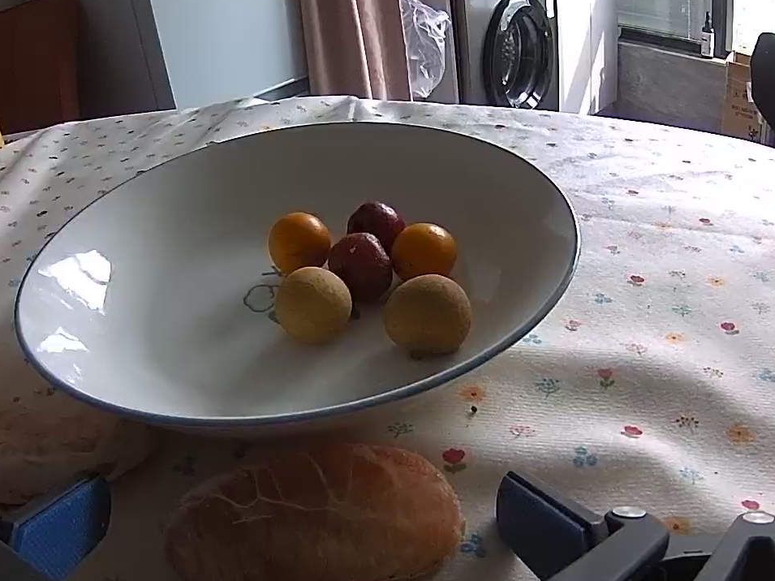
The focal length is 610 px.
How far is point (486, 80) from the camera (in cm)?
156.1
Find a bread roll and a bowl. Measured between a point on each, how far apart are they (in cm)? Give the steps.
Bread roll: pixel (313, 522), depth ≈ 14.0 cm
Bowl: pixel (121, 316), depth ≈ 23.2 cm
Difference across the image ≈ 9.0 cm
Depth difference = 23.2 - 14.0 = 9.2 cm
Distance = √(difference across the image² + depth difference²) = √(9.0² + 9.2²) = 12.9 cm
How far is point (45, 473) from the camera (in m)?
0.165
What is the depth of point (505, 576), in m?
0.135
